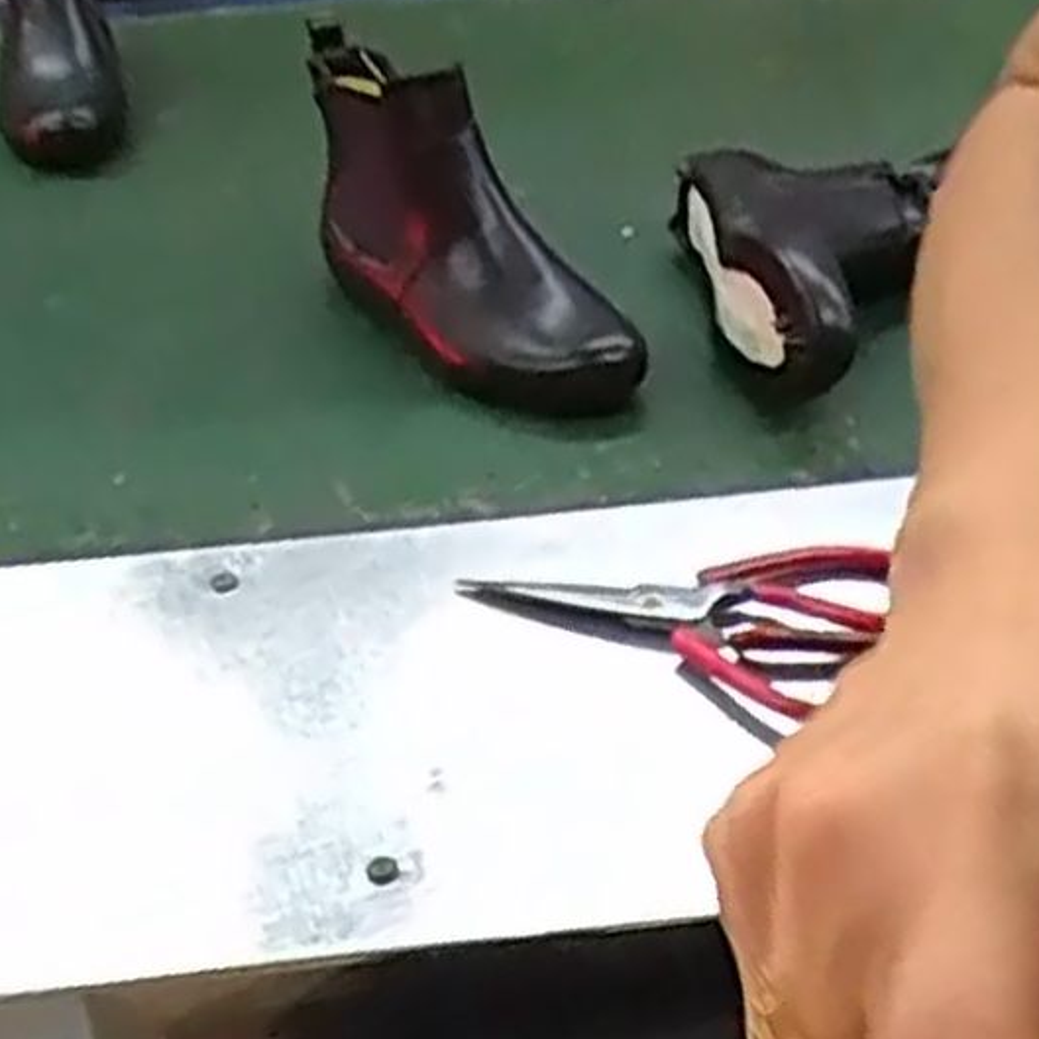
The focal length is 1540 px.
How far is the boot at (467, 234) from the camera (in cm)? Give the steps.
Edge pixels: (306, 21), (577, 417)
True size ≈ 25.4 cm
Size in pixels = √((577 - 306)² + (417 - 21)²) = 480 px
Distance from the camera = focal length · true size / size in pixels = 1540 · 25.4 / 480 = 81.5 cm
